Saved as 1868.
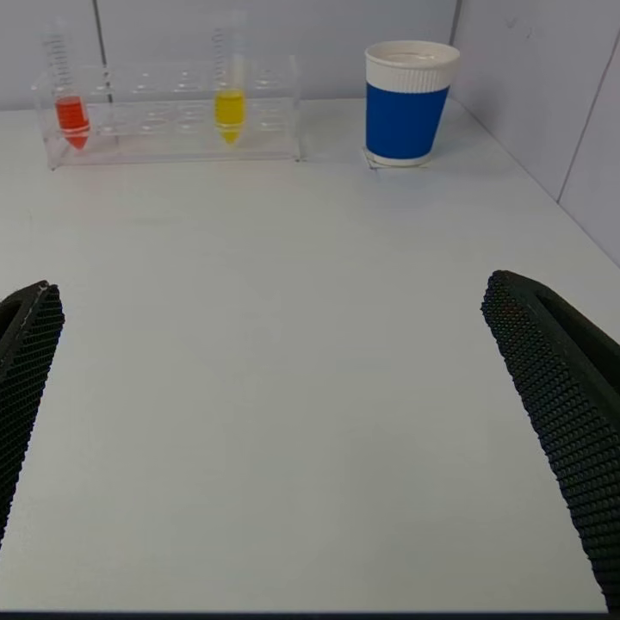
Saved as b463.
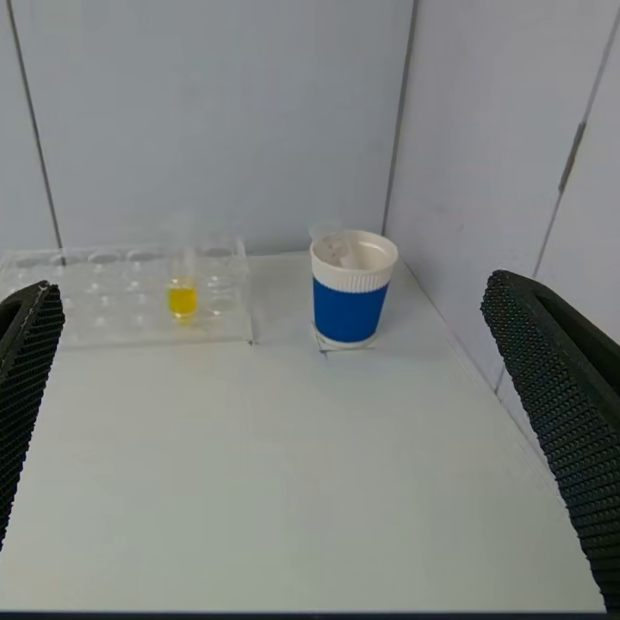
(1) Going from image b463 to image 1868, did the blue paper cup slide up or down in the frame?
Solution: Up
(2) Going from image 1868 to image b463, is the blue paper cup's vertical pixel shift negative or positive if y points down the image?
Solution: Positive
